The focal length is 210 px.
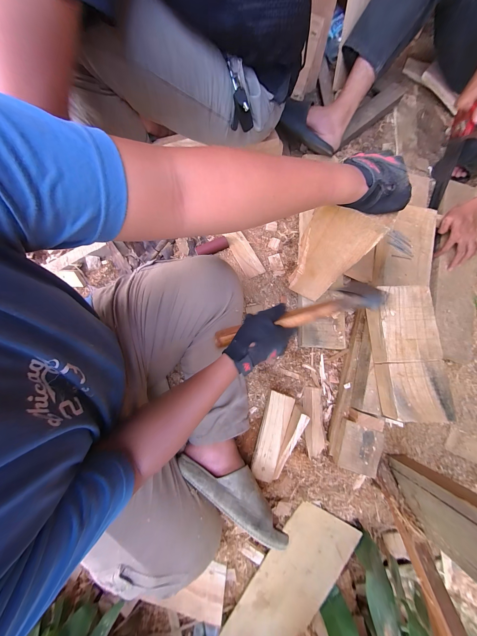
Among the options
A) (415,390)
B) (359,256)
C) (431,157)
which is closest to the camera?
(359,256)

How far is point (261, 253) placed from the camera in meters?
0.68

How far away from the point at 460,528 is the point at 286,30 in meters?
0.93

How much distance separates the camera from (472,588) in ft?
2.75

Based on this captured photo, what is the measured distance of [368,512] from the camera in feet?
2.10

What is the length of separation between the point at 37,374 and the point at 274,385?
1.612 feet

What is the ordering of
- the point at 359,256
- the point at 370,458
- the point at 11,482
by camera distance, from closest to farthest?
1. the point at 11,482
2. the point at 359,256
3. the point at 370,458

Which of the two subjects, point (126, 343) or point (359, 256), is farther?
point (126, 343)

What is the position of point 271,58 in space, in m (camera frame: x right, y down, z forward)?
(0.066, -0.521, 0.421)

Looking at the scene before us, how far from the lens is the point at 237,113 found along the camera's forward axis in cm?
46.2

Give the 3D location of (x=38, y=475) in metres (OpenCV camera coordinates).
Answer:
(-0.182, 0.143, 0.190)

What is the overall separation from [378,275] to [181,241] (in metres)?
0.59

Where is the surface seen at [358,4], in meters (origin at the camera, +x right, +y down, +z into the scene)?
(0.351, -0.915, 0.612)

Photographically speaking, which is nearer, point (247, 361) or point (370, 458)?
point (247, 361)

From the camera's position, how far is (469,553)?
13.02 inches

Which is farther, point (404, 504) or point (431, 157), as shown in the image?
point (431, 157)

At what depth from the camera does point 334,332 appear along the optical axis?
57.8 cm

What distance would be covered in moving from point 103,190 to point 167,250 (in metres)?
0.53

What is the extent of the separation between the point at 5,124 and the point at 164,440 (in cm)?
39.0

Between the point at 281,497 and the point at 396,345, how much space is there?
0.49m

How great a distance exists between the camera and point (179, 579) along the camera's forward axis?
1.357ft

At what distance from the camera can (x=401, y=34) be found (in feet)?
1.79

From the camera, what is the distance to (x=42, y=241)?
197 mm
